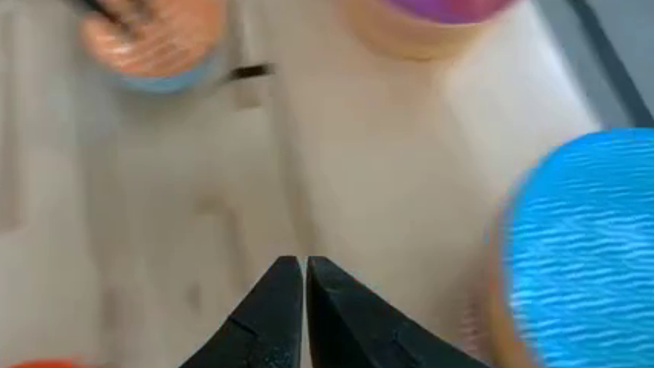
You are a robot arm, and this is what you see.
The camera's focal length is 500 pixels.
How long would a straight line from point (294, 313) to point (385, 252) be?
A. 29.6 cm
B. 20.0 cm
B
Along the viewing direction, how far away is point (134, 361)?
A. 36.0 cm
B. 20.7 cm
A
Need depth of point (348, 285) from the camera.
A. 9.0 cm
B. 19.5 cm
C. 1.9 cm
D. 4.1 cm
A
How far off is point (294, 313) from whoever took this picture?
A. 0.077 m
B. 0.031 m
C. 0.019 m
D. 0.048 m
A
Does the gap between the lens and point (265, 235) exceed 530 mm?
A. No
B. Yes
A
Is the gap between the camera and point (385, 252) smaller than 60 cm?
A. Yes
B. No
A
